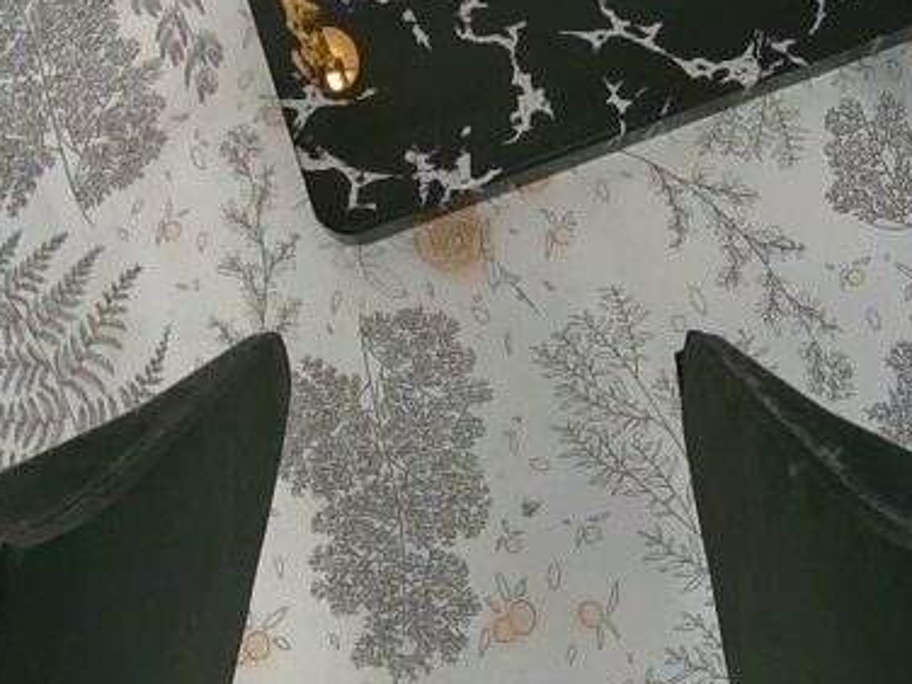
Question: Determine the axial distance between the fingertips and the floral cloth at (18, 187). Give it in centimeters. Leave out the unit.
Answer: 19.1

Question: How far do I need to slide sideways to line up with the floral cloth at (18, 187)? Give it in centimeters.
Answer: left: 20.0

